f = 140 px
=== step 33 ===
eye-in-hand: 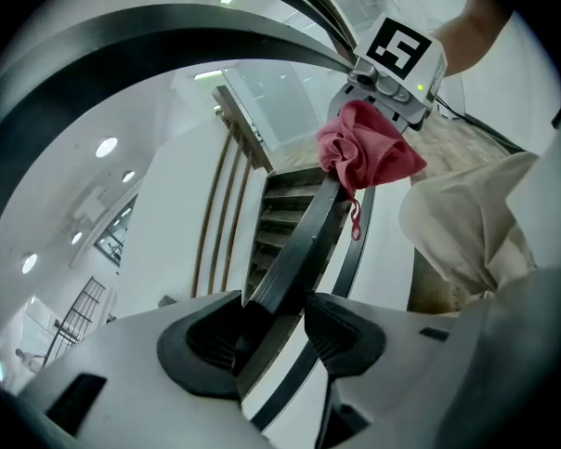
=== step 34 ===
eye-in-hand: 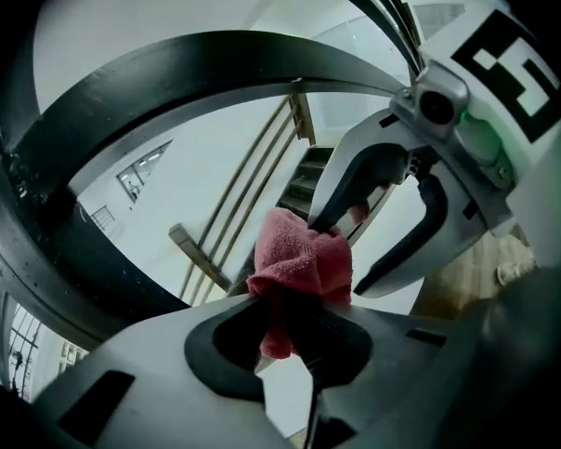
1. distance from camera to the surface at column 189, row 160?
1.19 m
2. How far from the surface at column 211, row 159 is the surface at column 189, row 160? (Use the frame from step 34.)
0.23 m
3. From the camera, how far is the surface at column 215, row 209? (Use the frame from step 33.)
1.50 m
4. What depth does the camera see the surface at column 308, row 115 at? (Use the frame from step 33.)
2.69 m
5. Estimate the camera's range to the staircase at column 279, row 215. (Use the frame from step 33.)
1.56 m
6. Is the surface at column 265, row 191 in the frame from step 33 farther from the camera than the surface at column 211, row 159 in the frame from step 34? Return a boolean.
True
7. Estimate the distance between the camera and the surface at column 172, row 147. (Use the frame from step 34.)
1.05 m
